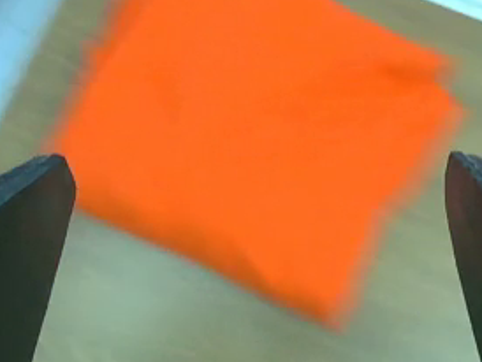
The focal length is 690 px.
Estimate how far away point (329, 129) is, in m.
0.486
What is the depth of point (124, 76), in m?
0.480
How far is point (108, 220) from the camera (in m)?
0.449
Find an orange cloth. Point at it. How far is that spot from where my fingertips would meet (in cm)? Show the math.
Where the fingertips would meet: pixel (257, 167), depth ≈ 14.9 cm
Orange cloth: pixel (247, 127), depth ≈ 47.9 cm
Forward = object depth - fingertip depth = 47.9 - 14.9 = 33.0 cm
Right of the fingertips ≈ -2.0 cm
Down from the fingertips ≈ 0.8 cm
Total distance = sqrt(forward^2 + right^2 + down^2) = sqrt(33.0^2 + (-2.0)^2 + 0.8^2) = 33.1 cm
